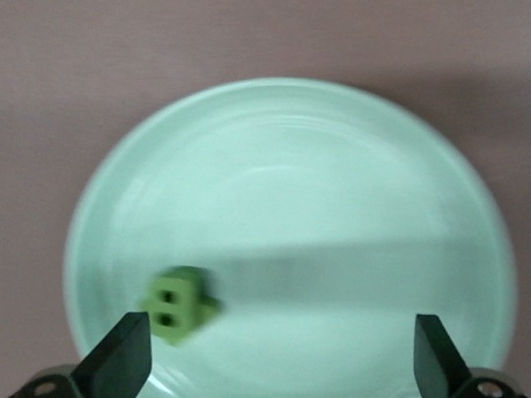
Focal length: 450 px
Where does the green letter sit, left or right, with respect to the gripper?
Left.
Find: distance between gripper tips and the green plate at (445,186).
9.5 cm.
Give the along-axis distance from the fingertip plane to the green letter.
4.7 cm.
